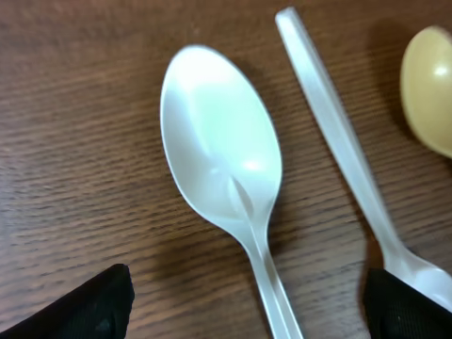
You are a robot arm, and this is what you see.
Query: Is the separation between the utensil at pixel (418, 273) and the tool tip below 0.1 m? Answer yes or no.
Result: Yes.
